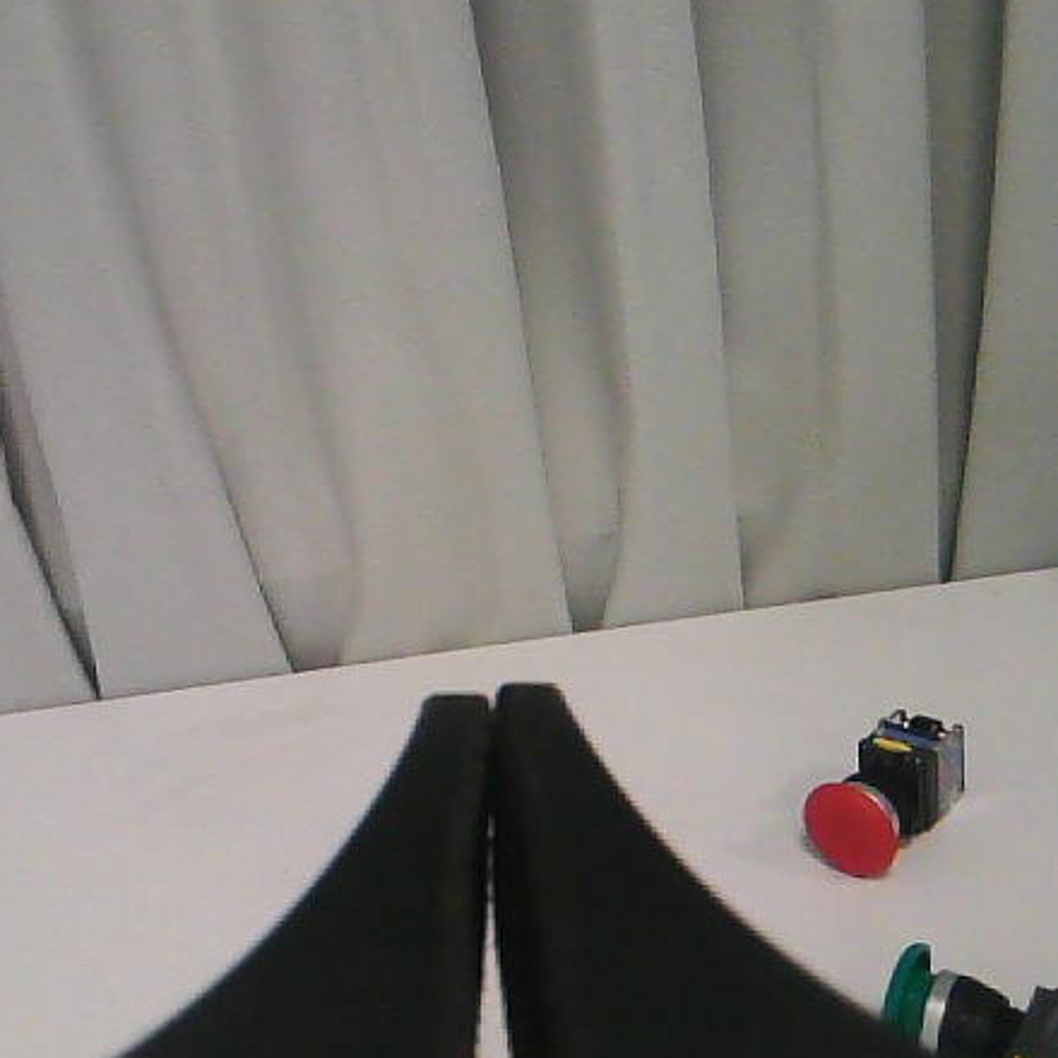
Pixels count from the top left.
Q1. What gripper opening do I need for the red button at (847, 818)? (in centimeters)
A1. approximately 3.6 cm

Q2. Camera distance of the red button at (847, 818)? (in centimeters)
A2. approximately 45.6 cm

